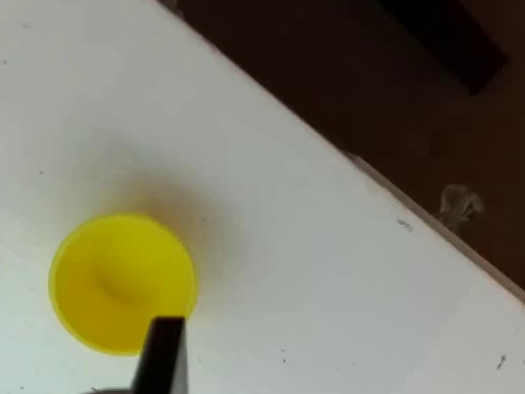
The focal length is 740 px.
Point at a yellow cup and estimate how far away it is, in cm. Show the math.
Location: (121, 276)
Edges: (61, 323), (177, 239)
Size in the image = √((177 − 61)² + (323 − 239)²) = 143 px
Real size ≈ 5.7 cm
Depth = focal length × real size ÷ size in the image = 740 × 5.7 ÷ 143 = 29.5 cm
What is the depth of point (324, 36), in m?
1.01
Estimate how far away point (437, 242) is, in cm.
33.7
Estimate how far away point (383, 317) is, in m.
0.34
